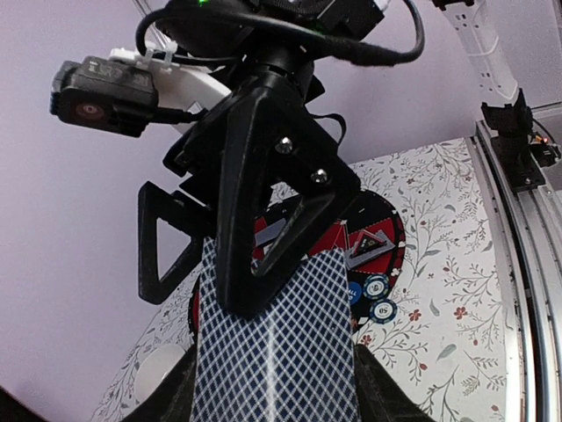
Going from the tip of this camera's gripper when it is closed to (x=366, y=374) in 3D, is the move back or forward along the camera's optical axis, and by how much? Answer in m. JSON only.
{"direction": "back", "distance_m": 0.020}

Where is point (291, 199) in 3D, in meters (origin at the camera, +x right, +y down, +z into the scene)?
(0.033, -0.020, 0.793)

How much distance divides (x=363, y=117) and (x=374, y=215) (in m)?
0.318

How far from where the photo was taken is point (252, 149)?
103mm

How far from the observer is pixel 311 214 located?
4.86 inches

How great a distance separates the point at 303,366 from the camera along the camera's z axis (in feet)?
0.282

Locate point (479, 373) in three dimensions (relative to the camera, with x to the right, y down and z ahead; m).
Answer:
(0.224, 0.185, 0.245)

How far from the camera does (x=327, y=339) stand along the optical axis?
0.300 feet

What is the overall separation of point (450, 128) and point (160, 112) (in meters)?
0.751

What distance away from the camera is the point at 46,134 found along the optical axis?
499mm

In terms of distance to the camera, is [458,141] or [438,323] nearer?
[438,323]

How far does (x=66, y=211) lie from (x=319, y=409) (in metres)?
0.648

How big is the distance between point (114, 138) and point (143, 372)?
531 mm

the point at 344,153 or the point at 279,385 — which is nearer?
the point at 279,385

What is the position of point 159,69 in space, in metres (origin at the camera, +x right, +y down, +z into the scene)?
(-0.059, -0.067, 0.129)

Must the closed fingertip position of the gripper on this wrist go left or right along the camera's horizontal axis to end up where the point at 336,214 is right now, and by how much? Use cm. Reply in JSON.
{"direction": "right", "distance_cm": 2.4}

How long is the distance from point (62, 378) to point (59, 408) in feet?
0.229

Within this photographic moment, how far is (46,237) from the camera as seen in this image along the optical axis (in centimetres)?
48.0

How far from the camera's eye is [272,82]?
4.23 inches

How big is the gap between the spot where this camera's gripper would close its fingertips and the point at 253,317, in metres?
0.017

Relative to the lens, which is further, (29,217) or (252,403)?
(29,217)

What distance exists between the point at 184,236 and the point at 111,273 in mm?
239

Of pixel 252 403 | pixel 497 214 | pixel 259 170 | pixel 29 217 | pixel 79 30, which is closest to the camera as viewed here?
pixel 252 403

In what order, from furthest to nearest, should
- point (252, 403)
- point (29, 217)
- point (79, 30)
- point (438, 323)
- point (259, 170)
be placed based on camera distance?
point (79, 30) → point (29, 217) → point (438, 323) → point (259, 170) → point (252, 403)

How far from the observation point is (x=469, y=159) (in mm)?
546

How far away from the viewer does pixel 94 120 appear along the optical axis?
5.00 inches

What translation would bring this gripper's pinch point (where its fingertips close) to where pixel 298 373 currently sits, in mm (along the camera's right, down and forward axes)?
(6, 1, -9)
